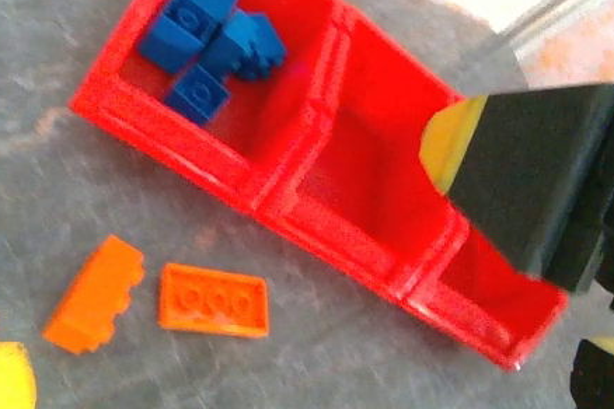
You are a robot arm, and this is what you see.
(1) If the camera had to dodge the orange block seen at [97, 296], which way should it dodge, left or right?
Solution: Right.
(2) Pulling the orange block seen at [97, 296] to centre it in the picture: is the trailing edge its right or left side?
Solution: Left.
